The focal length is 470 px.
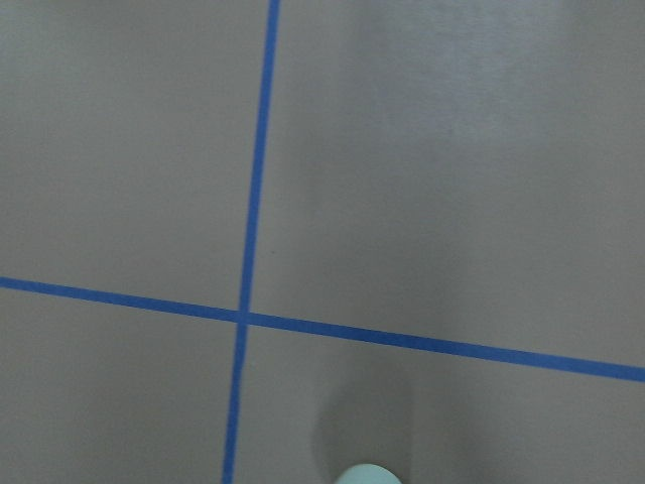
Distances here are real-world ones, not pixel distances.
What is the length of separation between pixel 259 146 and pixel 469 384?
10.03 inches

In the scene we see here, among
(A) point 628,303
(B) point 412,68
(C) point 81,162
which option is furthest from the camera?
(C) point 81,162

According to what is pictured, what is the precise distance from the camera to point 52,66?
17.64 inches

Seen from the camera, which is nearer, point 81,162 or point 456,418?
point 456,418

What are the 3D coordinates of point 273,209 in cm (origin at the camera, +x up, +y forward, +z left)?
(2.6, 39.2, 4.1)

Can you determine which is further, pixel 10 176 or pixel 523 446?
pixel 10 176

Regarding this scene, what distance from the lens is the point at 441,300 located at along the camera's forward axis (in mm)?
358

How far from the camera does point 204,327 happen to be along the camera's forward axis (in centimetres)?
40.0

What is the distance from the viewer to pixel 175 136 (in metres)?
0.415

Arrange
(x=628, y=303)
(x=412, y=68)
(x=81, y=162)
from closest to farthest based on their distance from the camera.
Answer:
(x=628, y=303) → (x=412, y=68) → (x=81, y=162)

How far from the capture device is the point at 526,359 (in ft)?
1.127

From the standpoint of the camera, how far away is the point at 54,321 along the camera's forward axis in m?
0.433

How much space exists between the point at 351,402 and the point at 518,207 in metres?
0.199

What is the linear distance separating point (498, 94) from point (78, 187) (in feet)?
1.238

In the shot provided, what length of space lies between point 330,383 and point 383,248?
4.60 inches

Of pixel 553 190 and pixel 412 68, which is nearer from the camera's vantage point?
pixel 553 190

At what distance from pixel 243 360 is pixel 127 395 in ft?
0.379

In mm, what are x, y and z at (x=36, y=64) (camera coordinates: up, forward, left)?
(172, 452, 279)

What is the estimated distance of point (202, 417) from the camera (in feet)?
1.301

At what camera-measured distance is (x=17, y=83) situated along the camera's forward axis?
0.456 meters

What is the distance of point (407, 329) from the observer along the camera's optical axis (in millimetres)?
363

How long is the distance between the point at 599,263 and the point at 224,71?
0.339 metres

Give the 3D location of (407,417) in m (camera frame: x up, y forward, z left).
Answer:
(-0.137, 0.360, -0.066)
